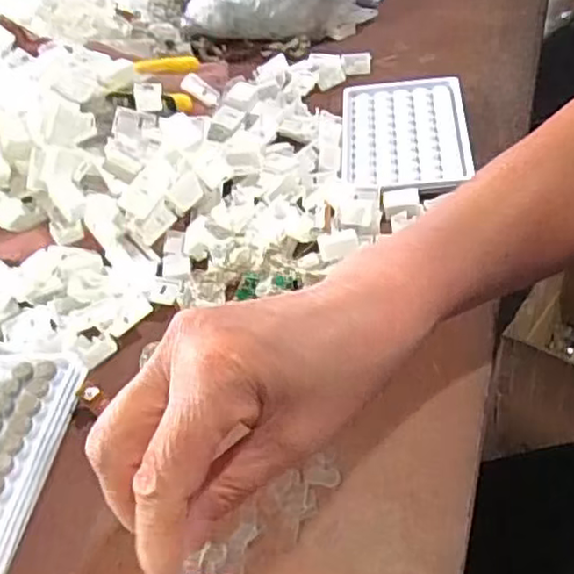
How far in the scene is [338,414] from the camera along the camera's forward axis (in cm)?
23.9

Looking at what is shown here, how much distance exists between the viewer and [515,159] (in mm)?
326

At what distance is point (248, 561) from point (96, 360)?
16.4 cm

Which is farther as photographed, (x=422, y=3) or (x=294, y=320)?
(x=422, y=3)

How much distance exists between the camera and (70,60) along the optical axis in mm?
578

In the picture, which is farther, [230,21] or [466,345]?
[230,21]

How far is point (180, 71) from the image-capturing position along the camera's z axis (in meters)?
0.59

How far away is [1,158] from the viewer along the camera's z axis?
18.75 inches

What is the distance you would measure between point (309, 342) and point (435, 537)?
13.2 centimetres

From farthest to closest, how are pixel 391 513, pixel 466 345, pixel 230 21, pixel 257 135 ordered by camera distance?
pixel 230 21 → pixel 257 135 → pixel 466 345 → pixel 391 513

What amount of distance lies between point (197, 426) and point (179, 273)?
243mm

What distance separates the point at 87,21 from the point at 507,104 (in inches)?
16.64

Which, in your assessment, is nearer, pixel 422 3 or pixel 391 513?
pixel 391 513

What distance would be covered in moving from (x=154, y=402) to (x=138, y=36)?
0.52m

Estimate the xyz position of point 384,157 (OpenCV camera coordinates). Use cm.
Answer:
(7.6, -9.7, 50.2)

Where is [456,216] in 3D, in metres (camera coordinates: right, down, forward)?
(0.079, -0.032, 0.302)

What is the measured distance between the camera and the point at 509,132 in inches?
20.50

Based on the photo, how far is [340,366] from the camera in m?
0.24

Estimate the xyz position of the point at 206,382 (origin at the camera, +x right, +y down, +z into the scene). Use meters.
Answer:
(-0.023, 0.030, 0.221)

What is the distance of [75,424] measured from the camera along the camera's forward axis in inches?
15.87

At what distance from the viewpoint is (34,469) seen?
0.37m

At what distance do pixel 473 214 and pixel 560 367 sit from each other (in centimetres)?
60.9

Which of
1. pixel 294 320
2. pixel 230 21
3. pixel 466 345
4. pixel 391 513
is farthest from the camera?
pixel 230 21
